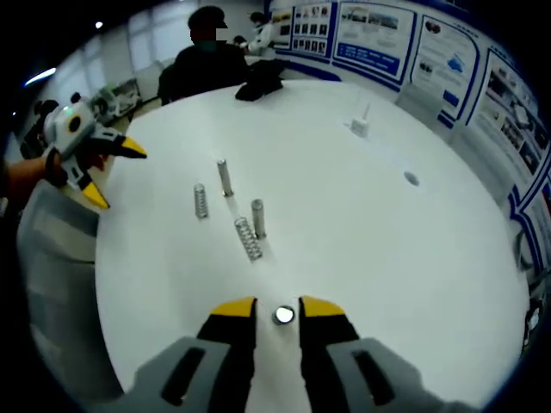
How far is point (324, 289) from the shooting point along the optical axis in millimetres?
178

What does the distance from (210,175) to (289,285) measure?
0.666 ft

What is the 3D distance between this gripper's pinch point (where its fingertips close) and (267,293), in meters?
0.054

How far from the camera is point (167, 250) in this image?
0.627 ft

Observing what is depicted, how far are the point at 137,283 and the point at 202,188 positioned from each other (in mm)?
161

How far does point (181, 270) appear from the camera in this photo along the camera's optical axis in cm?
17.9

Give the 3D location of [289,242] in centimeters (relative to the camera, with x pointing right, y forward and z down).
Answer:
(1.3, 20.9, 3.4)

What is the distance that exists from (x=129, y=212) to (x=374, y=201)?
0.392 metres

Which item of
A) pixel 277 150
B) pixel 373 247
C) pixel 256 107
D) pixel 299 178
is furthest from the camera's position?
pixel 256 107

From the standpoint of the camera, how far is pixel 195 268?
18.3cm

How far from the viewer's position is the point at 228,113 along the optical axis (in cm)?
41.6

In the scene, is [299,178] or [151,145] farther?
[151,145]

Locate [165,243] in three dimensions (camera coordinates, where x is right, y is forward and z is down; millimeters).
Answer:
(-143, 197, 38)

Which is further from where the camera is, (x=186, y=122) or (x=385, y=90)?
(x=385, y=90)

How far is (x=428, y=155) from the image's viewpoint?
38.8cm

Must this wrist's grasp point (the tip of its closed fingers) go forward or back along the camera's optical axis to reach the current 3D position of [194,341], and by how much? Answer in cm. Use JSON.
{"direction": "back", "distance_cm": 7.4}

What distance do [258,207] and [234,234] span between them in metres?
0.066

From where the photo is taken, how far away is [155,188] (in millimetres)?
250

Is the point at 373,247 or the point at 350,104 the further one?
the point at 350,104

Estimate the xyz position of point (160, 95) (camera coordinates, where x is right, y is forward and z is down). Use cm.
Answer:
(-81.5, 85.7, -81.1)

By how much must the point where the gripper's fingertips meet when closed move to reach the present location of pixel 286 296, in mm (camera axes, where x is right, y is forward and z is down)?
(4, 47, 24)

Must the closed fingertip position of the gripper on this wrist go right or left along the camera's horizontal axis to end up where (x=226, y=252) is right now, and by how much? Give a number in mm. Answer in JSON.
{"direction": "left", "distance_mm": 63}

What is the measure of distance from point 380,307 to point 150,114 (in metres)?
0.816

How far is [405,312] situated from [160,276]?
11.68 inches

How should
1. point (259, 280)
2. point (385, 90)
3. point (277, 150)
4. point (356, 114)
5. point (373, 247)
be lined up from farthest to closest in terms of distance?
1. point (385, 90)
2. point (356, 114)
3. point (277, 150)
4. point (373, 247)
5. point (259, 280)

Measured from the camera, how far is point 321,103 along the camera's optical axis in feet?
1.622

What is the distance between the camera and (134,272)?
6.60 inches
